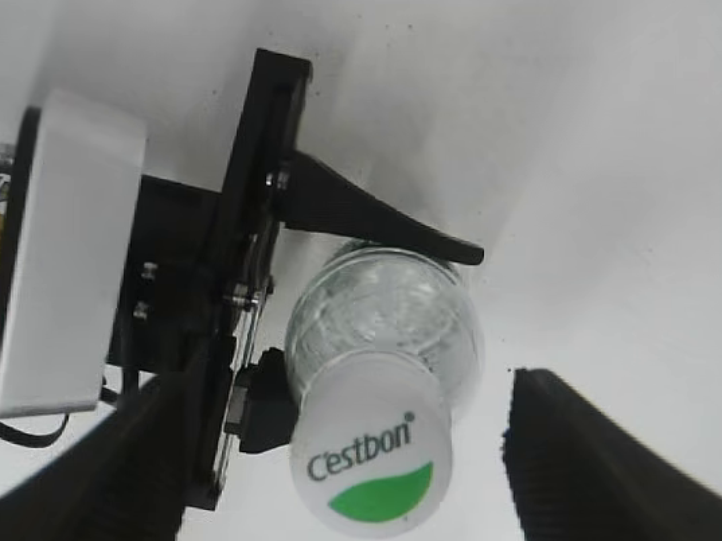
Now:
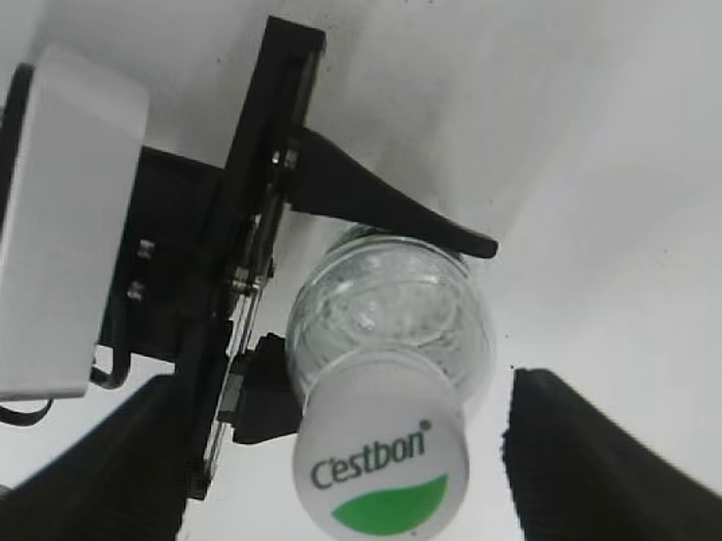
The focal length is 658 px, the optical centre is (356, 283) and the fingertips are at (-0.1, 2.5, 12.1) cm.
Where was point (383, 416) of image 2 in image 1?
[371, 411]
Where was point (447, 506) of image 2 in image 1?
[434, 492]
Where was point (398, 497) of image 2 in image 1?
[388, 484]
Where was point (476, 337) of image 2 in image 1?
[465, 338]
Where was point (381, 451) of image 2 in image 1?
[370, 443]
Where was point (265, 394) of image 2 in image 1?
[268, 405]
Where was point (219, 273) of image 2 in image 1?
[220, 291]
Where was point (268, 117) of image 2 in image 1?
[260, 142]
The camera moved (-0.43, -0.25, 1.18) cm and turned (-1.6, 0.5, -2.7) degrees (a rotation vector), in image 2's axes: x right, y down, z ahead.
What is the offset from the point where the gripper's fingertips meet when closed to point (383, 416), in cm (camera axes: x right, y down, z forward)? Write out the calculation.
Same point in image 1: (371, 411)
Lens distortion: small
Without the rotation = (371, 411) rotated by (1.6, -0.5, 2.7) degrees = (360, 392)
Parallax in y = 392 - 416 = -24 px
Pixels from centre = 392 - 283 = 109 px
Depth = (focal length * move down - pixels from centre * move ahead) / parallax = (658 * (-0.25) - 109 * 1.18) / (-24) = (-164.5 - 128.62) / (-24) = -293.12 / (-24) = 12.2 cm
Right of the camera = (x - centre x) * depth / focal length = (383 - 356) * 12.2 / 658 = 0.5 cm
Down from the camera = (y - centre y) * depth / focal length = (416 - 283) * 12.2 / 658 = 2.5 cm
From the fingertips = (right, down, depth) - fingertips = (0.5, 2.5, 12.2) - (-0.1, 2.5, 12.1) = (0.6, 0.0, 0.1) cm
Would closing now pinch that exact spot? yes
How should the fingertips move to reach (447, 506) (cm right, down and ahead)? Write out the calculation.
Same point in image 1: (434, 492)
Lens distortion: small
Without the rotation = (434, 492) rotated by (1.6, -0.5, 2.7) degrees = (418, 475)
Parallax in y = 475 - 506 = -31 px
Pixels from centre = 475 - 283 = 192 px
Depth = (focal length * move down - pixels from centre * move ahead) / parallax = (658 * (-0.25) - 192 * 1.18) / (-31) = (-164.5 - 226.56) / (-31) = -391.06 / (-31) = 12.6 cm
Right of the camera = (x - centre x) * depth / focal length = (447 - 356) * 12.6 / 658 = 1.7 cm
Down from the camera = (y - centre y) * depth / focal length = (506 - 283) * 12.6 / 658 = 4.3 cm
From the fingertips = (right, down, depth) - fingertips = (1.7, 4.3, 12.6) - (-0.1, 2.5, 12.1) = (1.8, 1.8, 0.5) cm
Would closing now pinch that exact spot? maybe
